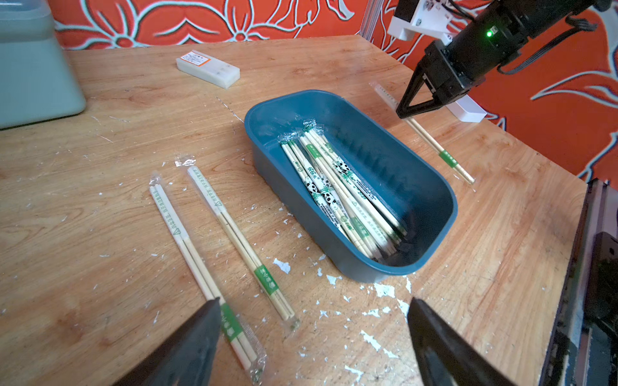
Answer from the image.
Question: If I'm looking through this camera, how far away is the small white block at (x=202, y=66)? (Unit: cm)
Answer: 38.1 cm.

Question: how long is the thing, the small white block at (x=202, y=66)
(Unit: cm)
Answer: 10.2 cm.

